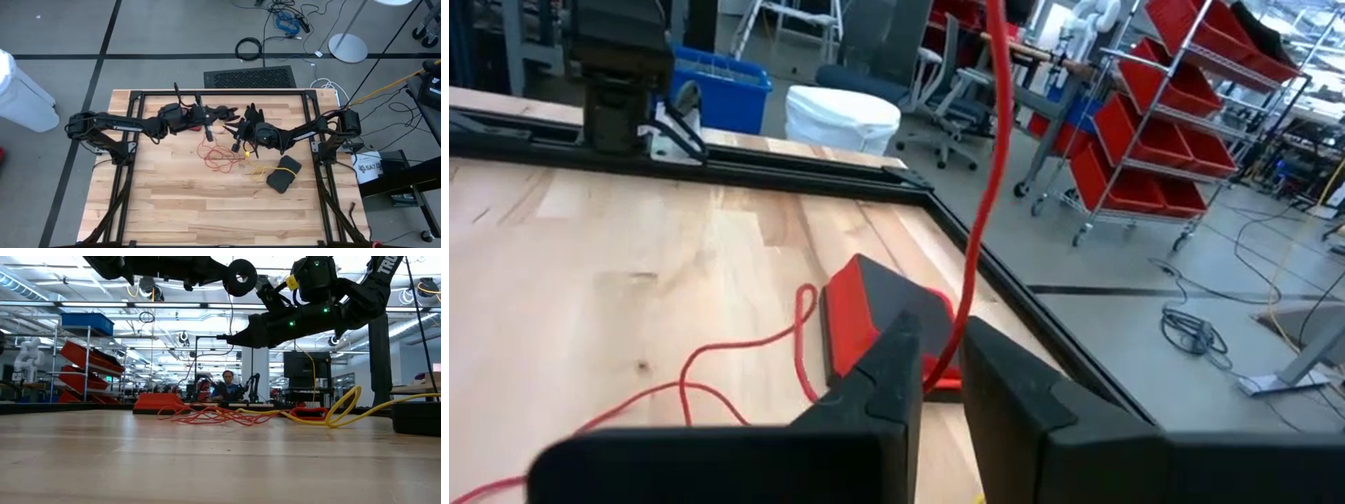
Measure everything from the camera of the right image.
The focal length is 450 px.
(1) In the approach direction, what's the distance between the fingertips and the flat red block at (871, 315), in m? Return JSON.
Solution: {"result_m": 0.166}
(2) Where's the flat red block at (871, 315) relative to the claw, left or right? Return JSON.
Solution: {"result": "left"}
